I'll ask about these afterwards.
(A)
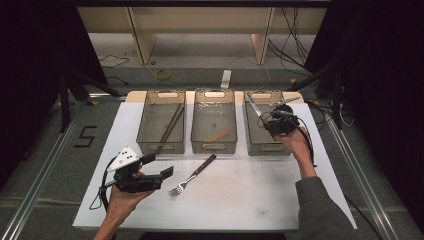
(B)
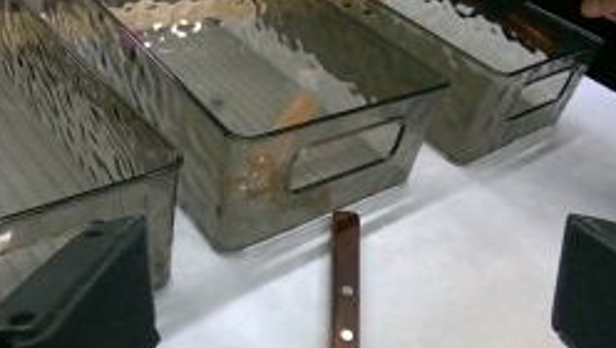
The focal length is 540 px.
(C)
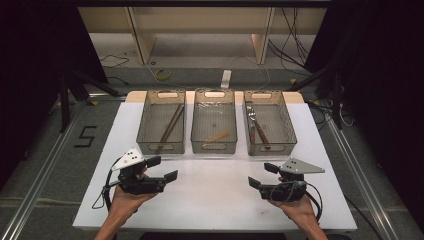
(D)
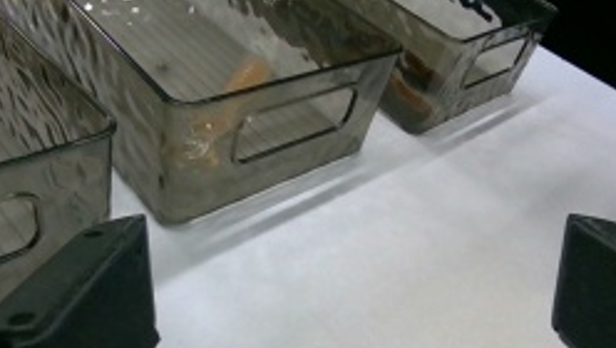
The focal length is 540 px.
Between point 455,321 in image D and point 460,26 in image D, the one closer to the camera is point 455,321 in image D.
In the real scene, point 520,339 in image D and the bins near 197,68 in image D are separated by 271 mm, point to point.
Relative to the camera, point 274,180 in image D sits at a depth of 306 mm.
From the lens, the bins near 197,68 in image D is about 387 mm away.
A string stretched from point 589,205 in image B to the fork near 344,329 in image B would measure 237 mm.
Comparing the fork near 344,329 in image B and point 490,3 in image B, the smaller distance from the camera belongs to the fork near 344,329 in image B.
